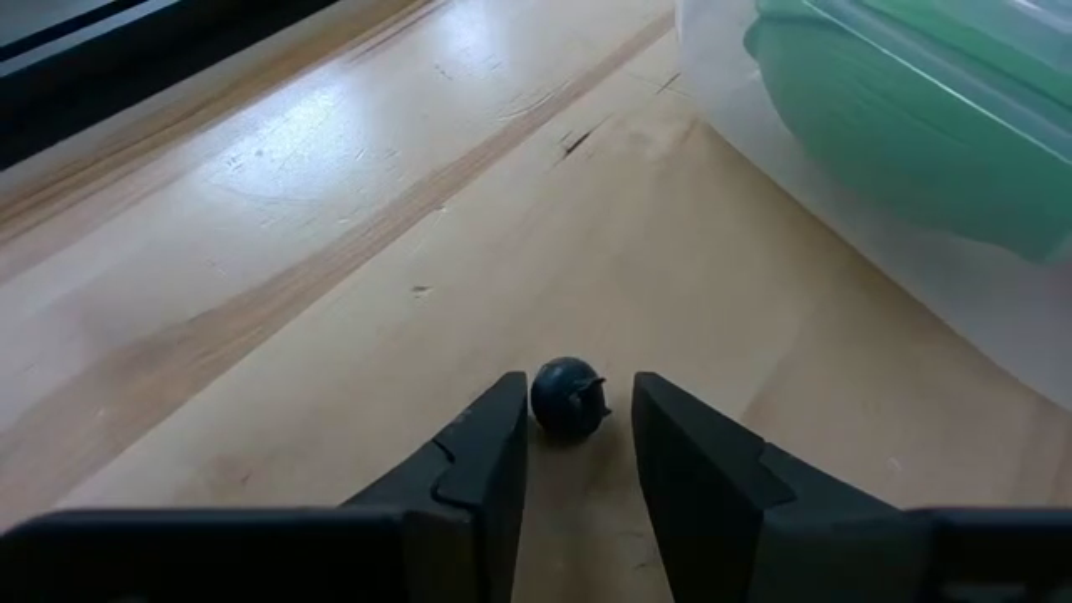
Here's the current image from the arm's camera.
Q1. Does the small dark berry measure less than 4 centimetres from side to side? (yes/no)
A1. yes

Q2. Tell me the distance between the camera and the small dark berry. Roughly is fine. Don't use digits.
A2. eleven centimetres

